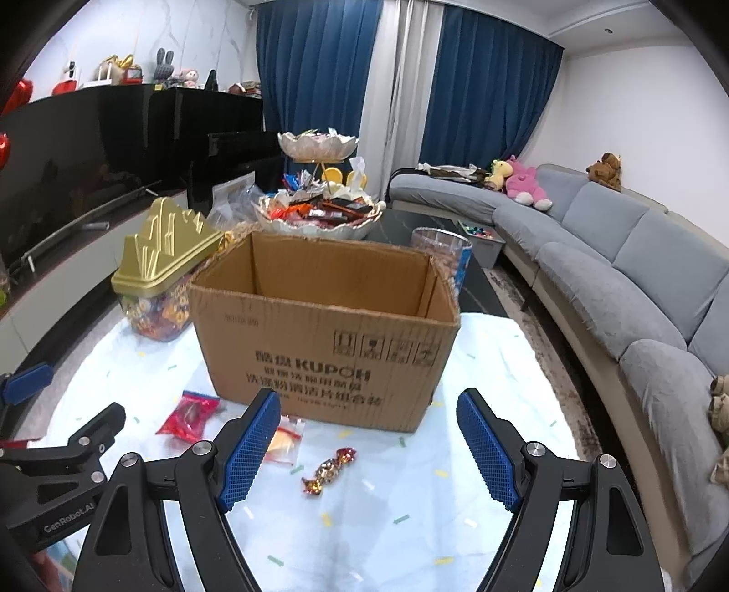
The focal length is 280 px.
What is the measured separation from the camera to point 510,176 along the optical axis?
6.866 ft

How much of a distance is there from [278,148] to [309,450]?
108.01 inches

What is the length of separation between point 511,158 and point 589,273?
1.954 metres

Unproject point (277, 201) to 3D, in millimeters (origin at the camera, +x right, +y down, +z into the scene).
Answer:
(-199, -244, 557)

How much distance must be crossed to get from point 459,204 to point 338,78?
1660mm

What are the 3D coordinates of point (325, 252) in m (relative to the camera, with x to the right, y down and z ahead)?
(-0.053, -0.074, 0.331)

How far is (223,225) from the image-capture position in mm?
530

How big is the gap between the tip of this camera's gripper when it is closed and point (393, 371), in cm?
10.4

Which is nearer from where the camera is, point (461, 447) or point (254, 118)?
point (461, 447)

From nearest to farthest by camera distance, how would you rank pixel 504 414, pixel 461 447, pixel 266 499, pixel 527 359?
pixel 266 499 < pixel 461 447 < pixel 504 414 < pixel 527 359

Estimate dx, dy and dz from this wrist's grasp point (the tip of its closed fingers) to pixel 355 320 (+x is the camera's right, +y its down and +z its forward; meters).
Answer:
(-0.011, -0.032, 0.074)

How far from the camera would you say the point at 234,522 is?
0.180m

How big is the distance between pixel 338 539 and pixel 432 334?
19.6 cm

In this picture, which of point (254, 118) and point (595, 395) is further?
point (254, 118)

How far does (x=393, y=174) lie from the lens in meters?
2.239

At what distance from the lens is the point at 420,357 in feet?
0.716

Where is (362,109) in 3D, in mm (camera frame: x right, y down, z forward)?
(-54, -1845, 2047)

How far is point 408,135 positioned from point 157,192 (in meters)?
2.151

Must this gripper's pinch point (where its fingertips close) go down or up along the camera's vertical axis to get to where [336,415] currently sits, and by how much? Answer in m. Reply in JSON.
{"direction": "down", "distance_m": 0.068}

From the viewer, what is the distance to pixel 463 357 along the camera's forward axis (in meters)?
0.401

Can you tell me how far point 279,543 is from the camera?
174 mm

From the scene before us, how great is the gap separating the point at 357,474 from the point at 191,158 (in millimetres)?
1877

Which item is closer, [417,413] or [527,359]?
[417,413]

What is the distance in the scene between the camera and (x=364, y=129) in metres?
2.155

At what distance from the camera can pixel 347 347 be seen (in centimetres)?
21.9

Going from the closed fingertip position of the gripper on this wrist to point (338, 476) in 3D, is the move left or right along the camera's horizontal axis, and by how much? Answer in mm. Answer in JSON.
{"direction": "left", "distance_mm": 31}

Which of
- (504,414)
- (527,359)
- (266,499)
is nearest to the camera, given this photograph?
(266,499)
